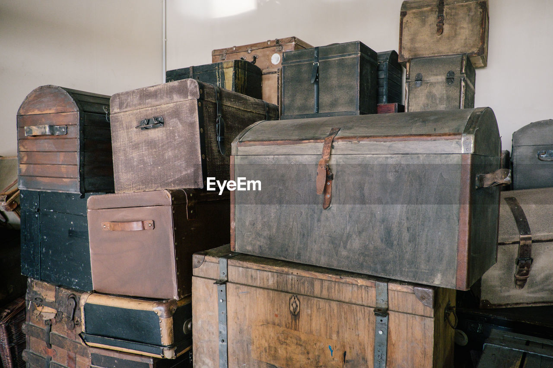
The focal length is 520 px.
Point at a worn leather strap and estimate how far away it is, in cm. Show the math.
Pixel: (523, 243)
Edges: (513, 196), (523, 286)
Apparent size = √((523 - 513)² + (286 - 196)²) = 91 px
True size ≈ 30.4 cm
Depth = focal length × true size / apparent size = 520 × 30.4 / 91 = 173.7 cm
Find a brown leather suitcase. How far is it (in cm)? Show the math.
Pixel: (179, 133)
Edges: (114, 155), (274, 105)
Apparent size = √((274 - 114)² + (155 - 105)²) = 168 px
True size ≈ 61.5 cm
Depth = focal length × true size / apparent size = 520 × 61.5 / 168 = 190.4 cm
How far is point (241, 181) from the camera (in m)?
1.679
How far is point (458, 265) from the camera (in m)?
1.342
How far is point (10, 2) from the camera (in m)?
2.750
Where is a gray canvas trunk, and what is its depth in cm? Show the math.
Pixel: (374, 194)
Edges: (233, 192), (498, 198)
Apparent size = √((498 - 233)² + (198 - 192)²) = 265 px
True size ≈ 74.7 cm
Depth = focal length × true size / apparent size = 520 × 74.7 / 265 = 146.6 cm
